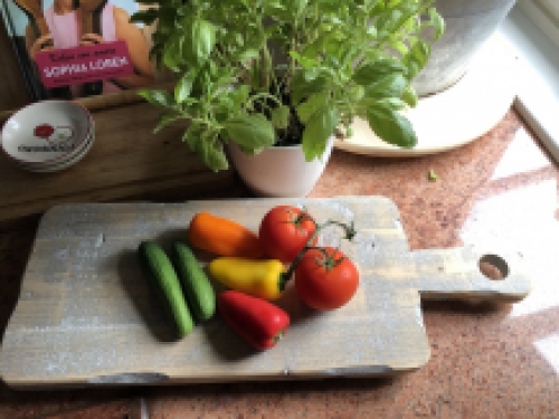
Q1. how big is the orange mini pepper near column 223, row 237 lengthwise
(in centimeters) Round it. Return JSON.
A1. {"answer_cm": 8}

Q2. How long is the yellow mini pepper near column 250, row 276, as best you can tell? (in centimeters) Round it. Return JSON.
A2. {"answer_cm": 8}

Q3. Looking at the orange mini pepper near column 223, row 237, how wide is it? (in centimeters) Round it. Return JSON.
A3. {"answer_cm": 4}

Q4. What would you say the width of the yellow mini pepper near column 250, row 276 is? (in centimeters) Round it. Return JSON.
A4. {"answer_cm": 4}

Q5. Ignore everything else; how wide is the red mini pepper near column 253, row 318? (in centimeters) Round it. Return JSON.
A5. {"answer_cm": 4}

